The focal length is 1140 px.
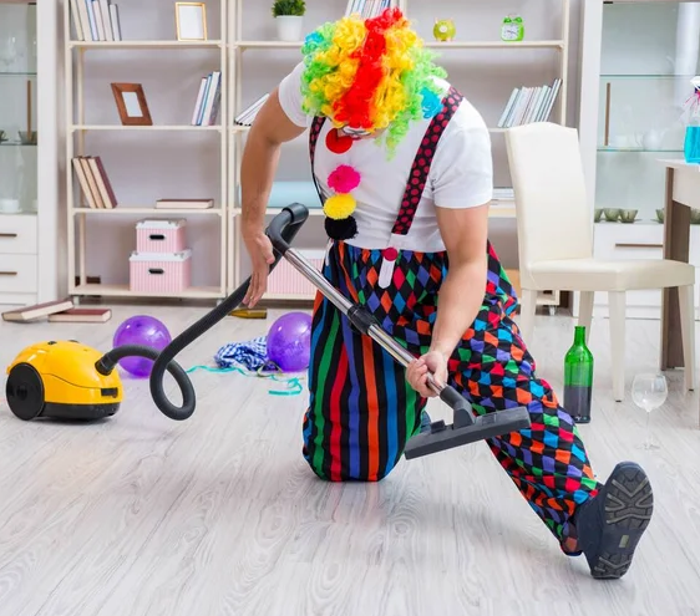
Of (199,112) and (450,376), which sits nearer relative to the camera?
(450,376)

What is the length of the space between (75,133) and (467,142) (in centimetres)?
375

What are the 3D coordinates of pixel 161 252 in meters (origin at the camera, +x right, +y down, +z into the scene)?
(-0.86, -0.26, 5.23)

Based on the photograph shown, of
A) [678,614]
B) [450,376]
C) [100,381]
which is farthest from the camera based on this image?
[100,381]

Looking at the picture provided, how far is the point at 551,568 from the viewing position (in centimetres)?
203

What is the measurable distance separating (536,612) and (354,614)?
0.96 feet

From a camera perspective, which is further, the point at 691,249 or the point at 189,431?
the point at 691,249

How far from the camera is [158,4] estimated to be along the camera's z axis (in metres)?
5.35

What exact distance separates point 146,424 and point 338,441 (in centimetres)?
75

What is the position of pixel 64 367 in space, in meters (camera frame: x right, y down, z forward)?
(-0.73, 0.15, 2.92)

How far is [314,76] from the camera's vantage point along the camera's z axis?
1.97 m

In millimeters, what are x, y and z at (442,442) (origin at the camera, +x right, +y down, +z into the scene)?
(154, 223, 1892)

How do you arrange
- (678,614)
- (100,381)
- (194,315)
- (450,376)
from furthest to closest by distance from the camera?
1. (194,315)
2. (100,381)
3. (450,376)
4. (678,614)

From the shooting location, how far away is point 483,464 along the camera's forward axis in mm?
2683

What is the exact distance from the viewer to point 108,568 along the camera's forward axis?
2.01 meters

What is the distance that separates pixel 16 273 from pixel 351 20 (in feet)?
11.8

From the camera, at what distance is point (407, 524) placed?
2.27m

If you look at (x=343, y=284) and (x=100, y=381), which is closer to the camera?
(x=343, y=284)

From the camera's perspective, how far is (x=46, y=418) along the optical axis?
305 centimetres

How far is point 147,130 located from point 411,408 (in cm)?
330

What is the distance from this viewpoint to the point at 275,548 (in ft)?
6.96

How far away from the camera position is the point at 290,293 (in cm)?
519

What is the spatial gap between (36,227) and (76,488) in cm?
294
